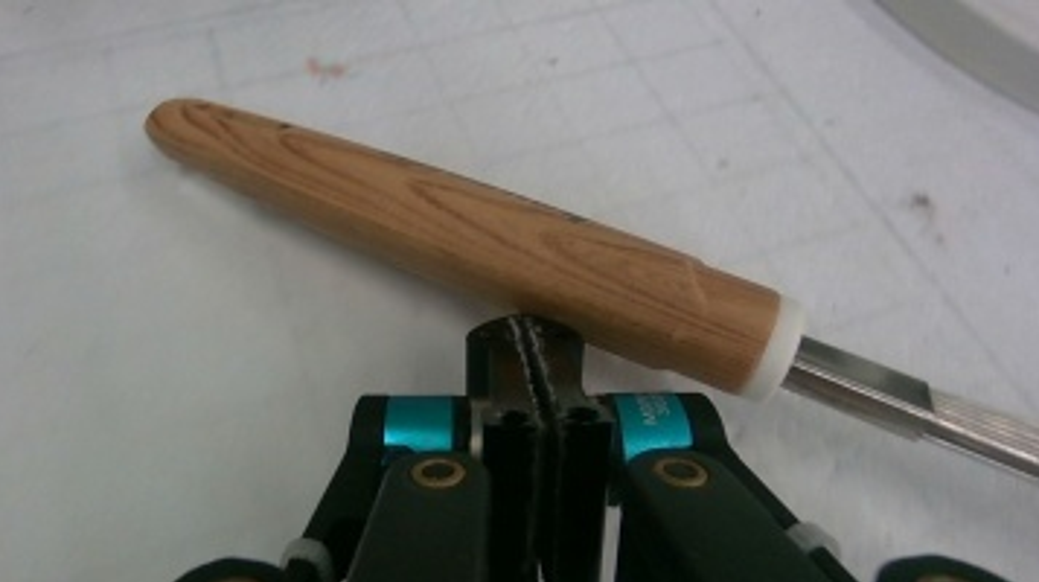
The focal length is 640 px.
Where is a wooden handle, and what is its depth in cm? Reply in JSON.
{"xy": [464, 242], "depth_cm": 10.3}
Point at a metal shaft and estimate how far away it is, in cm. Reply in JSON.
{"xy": [912, 400], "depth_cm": 10.7}
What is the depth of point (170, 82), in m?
0.14
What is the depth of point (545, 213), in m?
0.11
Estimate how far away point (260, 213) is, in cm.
13.0
